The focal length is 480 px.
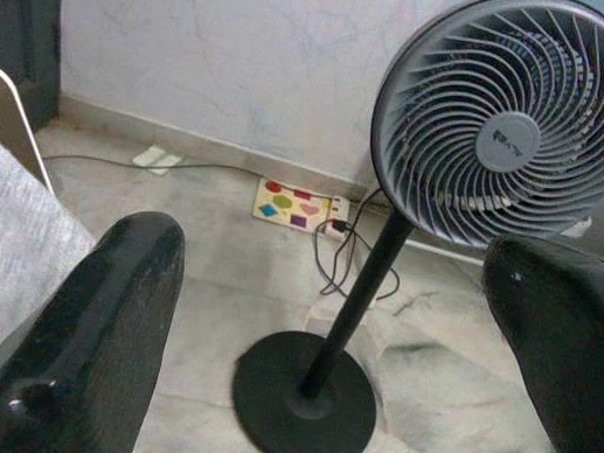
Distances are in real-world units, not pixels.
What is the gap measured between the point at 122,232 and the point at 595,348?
0.255ft

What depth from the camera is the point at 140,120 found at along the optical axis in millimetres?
1331

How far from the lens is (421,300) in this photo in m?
1.259

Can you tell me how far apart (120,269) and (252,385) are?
0.897 metres

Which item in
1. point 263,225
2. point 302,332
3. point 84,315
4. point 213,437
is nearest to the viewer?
point 84,315

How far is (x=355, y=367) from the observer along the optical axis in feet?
3.331

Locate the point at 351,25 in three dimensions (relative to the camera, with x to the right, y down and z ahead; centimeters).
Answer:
(12.3, -50.8, 118.7)

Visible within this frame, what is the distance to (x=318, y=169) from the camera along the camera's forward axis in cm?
143.6

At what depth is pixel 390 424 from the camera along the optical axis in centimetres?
96.6

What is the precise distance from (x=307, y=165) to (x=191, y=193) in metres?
0.360

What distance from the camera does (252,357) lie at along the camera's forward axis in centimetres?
95.8

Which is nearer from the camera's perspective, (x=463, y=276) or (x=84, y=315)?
(x=84, y=315)

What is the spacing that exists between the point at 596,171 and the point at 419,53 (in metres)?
0.220

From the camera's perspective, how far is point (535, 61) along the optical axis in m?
0.432

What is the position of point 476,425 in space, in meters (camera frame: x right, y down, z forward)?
(0.376, 0.431, 1.028)

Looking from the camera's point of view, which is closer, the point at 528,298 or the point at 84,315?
the point at 84,315

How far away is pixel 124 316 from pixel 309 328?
103.4cm

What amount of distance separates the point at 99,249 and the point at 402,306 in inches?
47.20

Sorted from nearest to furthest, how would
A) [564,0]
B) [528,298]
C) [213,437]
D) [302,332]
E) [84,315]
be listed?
[84,315] → [528,298] → [564,0] → [213,437] → [302,332]

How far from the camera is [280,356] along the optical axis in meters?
0.978

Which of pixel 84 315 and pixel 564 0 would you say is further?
pixel 564 0

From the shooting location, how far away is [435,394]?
1.054m

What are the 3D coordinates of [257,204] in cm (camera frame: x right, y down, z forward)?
(-12.6, -5.9, 133.9)
